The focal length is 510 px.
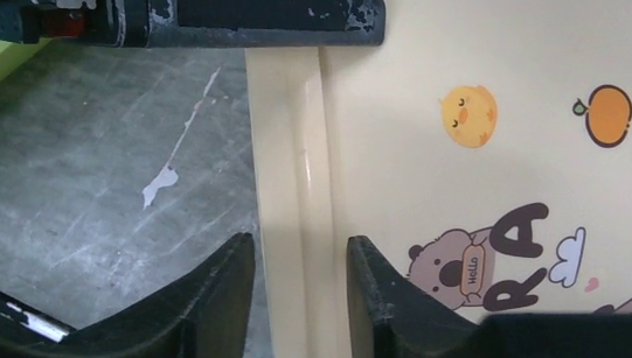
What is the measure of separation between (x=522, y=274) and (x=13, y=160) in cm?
34.8

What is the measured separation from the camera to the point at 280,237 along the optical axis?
15.2 centimetres

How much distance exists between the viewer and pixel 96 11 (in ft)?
0.335

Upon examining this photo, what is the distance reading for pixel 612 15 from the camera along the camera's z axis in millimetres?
168

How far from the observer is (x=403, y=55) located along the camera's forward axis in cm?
15.3

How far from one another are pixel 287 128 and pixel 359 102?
2.3cm

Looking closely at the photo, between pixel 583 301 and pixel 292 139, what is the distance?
0.117 m

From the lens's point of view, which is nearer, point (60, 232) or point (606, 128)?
point (606, 128)

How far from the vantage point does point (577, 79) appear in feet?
0.534

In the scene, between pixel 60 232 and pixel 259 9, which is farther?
pixel 60 232

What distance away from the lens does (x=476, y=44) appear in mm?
157

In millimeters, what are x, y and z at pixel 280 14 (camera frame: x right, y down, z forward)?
(-9, -41, 126)

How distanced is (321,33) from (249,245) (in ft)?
0.197

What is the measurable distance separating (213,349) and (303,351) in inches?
3.07

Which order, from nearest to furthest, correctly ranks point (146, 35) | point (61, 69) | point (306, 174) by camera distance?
point (146, 35) < point (306, 174) < point (61, 69)

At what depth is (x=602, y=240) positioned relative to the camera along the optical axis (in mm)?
168

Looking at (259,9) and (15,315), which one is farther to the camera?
(15,315)

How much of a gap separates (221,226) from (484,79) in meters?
0.256

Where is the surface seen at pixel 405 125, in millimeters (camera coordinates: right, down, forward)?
(27, -16, 152)

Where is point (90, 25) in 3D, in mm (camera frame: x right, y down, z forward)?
(-47, -32, 106)

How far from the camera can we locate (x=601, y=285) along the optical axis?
0.570 ft

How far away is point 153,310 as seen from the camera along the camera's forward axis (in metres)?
0.088

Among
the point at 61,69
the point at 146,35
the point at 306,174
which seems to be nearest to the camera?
the point at 146,35
